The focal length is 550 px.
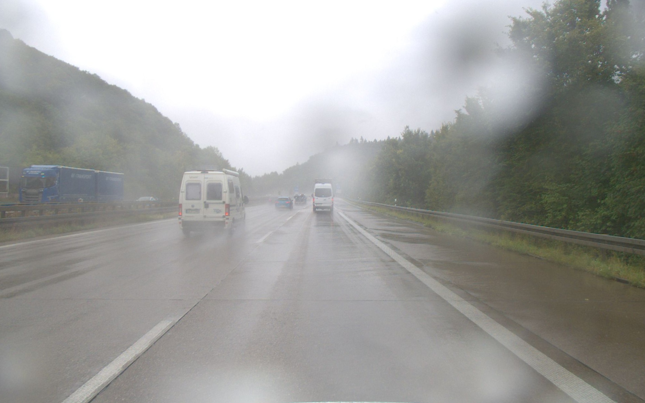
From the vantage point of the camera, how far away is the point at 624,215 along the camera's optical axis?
18.4 meters

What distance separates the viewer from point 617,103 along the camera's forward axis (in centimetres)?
2244

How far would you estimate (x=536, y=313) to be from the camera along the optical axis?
762cm

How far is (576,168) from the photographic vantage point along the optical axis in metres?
21.5

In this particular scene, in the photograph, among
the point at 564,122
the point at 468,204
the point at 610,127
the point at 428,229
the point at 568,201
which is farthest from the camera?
the point at 468,204

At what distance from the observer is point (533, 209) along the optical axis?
26549 millimetres

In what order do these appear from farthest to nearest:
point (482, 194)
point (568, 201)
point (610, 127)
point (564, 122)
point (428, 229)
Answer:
point (482, 194) > point (428, 229) > point (564, 122) > point (568, 201) > point (610, 127)

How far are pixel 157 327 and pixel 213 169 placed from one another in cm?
1382

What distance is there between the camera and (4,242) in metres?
18.4

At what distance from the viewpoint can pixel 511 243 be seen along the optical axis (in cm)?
1654

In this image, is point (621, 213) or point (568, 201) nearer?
point (621, 213)

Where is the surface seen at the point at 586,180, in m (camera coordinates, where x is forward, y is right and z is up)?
(20.20, 9.65, 0.73)

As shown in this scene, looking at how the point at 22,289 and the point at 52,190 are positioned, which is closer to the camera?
the point at 22,289

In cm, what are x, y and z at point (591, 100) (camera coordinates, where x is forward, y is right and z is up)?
(2205, 1078, 385)

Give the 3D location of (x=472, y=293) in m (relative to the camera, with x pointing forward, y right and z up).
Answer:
(9.29, 2.52, -1.47)

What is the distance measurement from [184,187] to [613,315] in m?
15.5

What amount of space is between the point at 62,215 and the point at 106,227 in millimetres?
2685

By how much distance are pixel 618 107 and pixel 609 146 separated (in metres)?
3.53

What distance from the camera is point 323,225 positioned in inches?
2047

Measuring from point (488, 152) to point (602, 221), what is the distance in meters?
13.8

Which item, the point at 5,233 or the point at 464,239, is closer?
the point at 5,233

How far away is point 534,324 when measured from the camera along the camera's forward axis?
22.8ft

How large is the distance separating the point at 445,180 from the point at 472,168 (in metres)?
7.15
